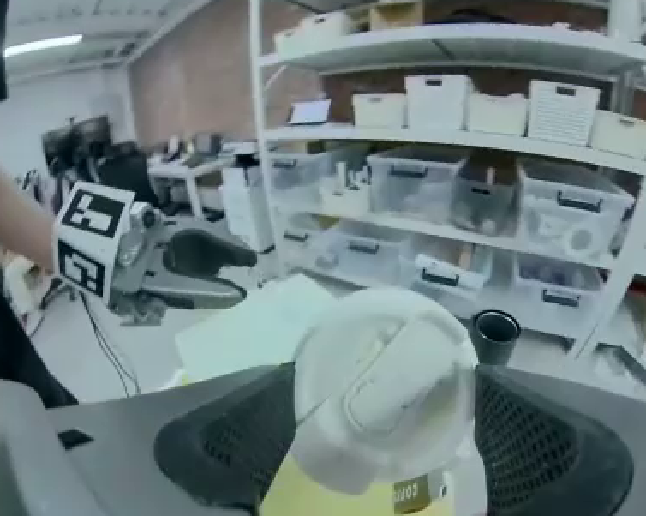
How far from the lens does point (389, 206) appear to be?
48.87 inches

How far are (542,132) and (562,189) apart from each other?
238 mm

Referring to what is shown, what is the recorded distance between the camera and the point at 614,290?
68.8cm

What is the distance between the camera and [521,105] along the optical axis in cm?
68.8

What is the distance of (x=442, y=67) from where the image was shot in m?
1.23

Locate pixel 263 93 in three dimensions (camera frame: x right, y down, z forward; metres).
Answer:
(-0.401, -0.978, 1.429)

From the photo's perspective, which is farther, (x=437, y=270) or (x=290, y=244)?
(x=290, y=244)

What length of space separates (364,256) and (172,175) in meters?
2.31

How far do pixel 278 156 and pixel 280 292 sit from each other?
105.7cm

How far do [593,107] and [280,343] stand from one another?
1.20 m

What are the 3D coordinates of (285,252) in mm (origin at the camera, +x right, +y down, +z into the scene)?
(-280, -37, 1950)

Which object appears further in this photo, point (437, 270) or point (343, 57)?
point (343, 57)

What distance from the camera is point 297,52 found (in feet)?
3.75

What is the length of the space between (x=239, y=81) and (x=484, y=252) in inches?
107.93

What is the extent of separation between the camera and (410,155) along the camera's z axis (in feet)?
4.35

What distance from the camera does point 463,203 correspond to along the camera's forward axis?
991 mm

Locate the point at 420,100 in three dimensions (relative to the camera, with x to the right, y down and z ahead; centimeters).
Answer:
(37.9, -66.1, 91.0)

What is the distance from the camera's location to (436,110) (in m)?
0.89

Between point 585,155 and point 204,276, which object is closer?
point 204,276

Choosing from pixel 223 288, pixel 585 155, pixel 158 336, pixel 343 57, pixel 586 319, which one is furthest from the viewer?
pixel 158 336

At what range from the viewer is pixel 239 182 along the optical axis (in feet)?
7.06

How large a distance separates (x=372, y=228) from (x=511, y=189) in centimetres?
85.2

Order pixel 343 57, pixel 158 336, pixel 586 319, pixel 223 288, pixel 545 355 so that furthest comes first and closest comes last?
pixel 158 336, pixel 343 57, pixel 545 355, pixel 586 319, pixel 223 288
